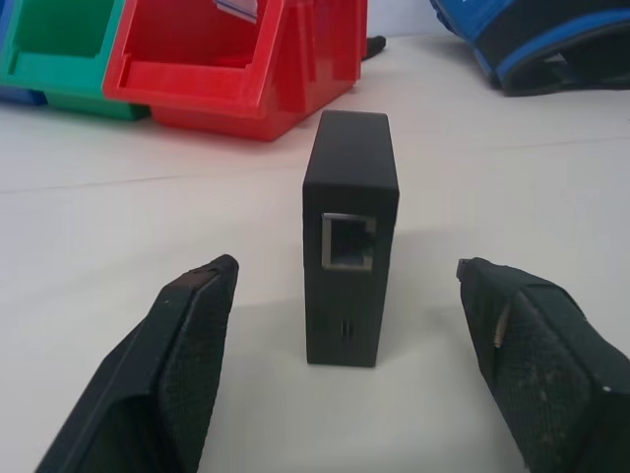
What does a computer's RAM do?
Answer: RAM temporarily holds the data and programs that the computer is currently using.
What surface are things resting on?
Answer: They are resting on a plain, whitish tabletop.
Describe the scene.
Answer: A tall black box with a square opening near its middle stands between two dark gripper fingers. Behind it are red, green and blue plastic bins on the left, and a black and blue object sits at the upper right.
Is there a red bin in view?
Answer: Yes, there is a red plastic bin towards the back.
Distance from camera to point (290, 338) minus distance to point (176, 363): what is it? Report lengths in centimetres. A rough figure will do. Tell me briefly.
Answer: Roughly 6 centimetres.
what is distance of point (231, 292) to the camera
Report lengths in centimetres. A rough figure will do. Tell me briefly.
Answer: 10 centimetres or so.
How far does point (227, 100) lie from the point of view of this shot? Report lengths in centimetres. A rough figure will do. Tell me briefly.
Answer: Looks like 22 centimetres.
